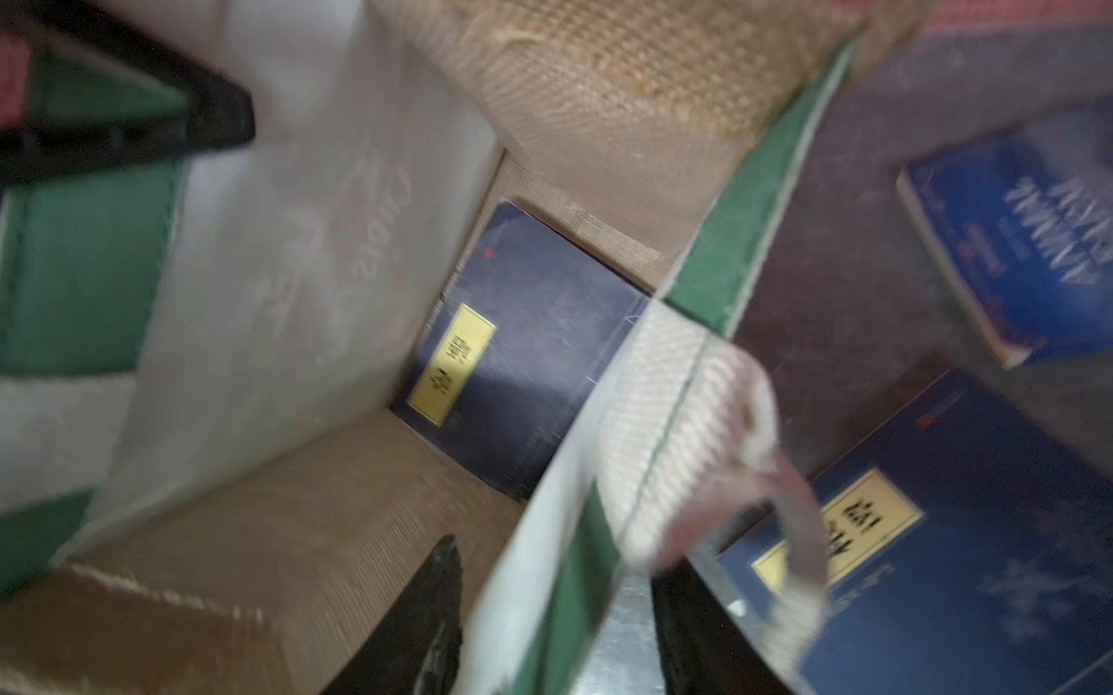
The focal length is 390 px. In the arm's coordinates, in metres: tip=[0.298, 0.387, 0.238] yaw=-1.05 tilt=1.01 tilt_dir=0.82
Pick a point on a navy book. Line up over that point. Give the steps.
Navy book: pixel (530, 355)
Going straight down, the gripper lands at: (688, 560)
Gap right in the image ≈ -0.075 m
Gap up in the image ≈ 0.120 m
Image right, in the arm's axes = (cos(yaw), sin(yaw)) = (cos(-1.05), sin(-1.05)) = (0.498, -0.867)
Image up, in the arm's axes = (-sin(yaw), cos(yaw)) = (0.867, 0.498)
Move = gap right * image right + gap up * image up = -0.075 * (0.498, -0.867) + 0.120 * (0.867, 0.498) = (0.067, 0.125) m
New position = tip + move = (0.298, 0.387) + (0.067, 0.125) = (0.365, 0.512) m
Length of the move = sqrt(0.067^2 + 0.125^2) = 0.142 m
Lined up before the move (within 0.02 m)? 0.142 >= 0.02, so no
